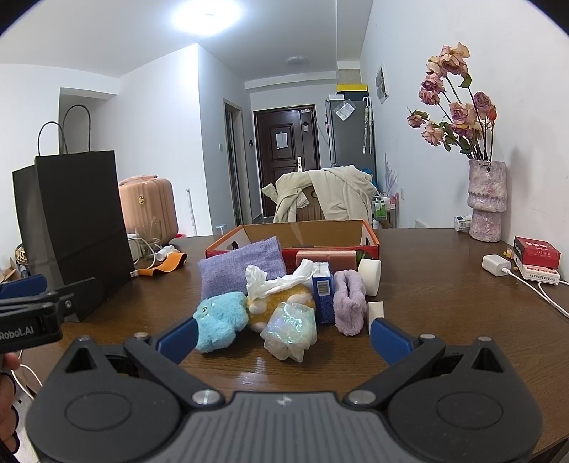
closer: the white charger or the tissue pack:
The tissue pack
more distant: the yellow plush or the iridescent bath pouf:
The yellow plush
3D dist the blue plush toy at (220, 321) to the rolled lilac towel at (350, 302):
0.164 m
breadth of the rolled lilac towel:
0.042 m
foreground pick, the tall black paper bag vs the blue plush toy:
The blue plush toy
